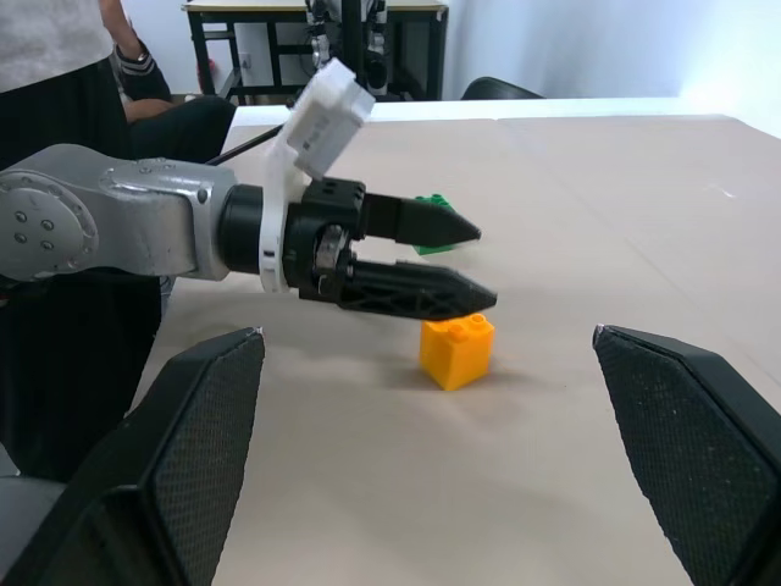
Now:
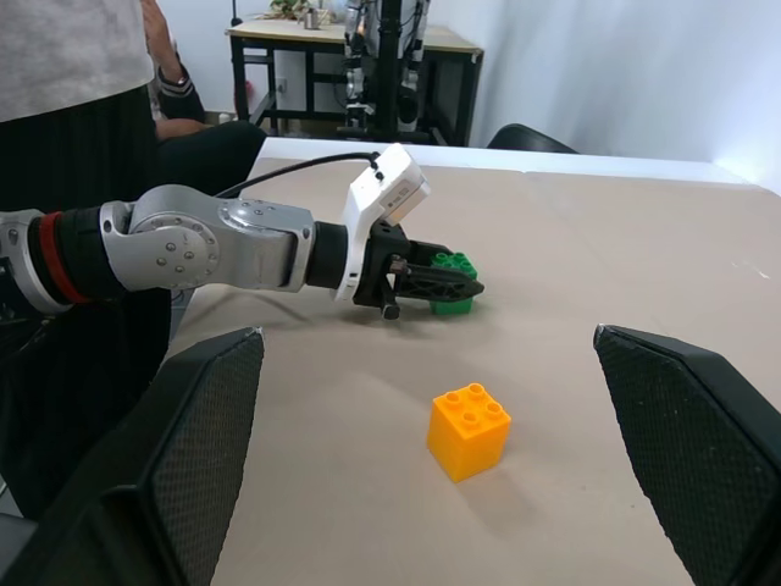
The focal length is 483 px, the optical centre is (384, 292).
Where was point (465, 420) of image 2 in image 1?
[452, 330]
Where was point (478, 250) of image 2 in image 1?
[455, 193]
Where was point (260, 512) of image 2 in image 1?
[269, 432]
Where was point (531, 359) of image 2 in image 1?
[512, 284]
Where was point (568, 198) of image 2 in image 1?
[539, 139]
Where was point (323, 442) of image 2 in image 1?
[322, 370]
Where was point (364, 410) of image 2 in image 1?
[357, 340]
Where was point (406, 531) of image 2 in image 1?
[406, 435]
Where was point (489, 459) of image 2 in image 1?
[478, 368]
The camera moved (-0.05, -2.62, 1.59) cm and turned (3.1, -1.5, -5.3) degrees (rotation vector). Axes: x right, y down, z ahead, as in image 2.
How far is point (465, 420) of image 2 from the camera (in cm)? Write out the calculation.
In image 1: (452, 330)
Lens distortion: small
With the camera's turn undone = (452, 330) rotated by (-3.1, 1.5, 5.3) degrees = (460, 363)
Disparity in y = 363 - 420 = -57 px
Pixels from centre = 363 - 292 = 71 px
Depth = (focal length · move down - pixels from centre · move ahead) / disparity = (483 · (-2.62) - 71 · 1.59) / (-57) = (-1265.46 - 112.89) / (-57) = -1378.35 / (-57) = 24.2 cm
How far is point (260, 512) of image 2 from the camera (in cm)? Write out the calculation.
In image 1: (269, 432)
Lens distortion: small
With the camera's turn undone = (269, 432) rotated by (-3.1, 1.5, 5.3) degrees = (267, 449)
Disparity in y = 449 - 512 = -63 px
Pixels from centre = 449 - 292 = 157 px
Depth = (focal length · move down - pixels from centre · move ahead) / disparity = (483 · (-2.62) - 157 · 1.59) / (-63) = (-1265.46 - 249.63) / (-63) = -1515.09 / (-63) = 24.0 cm
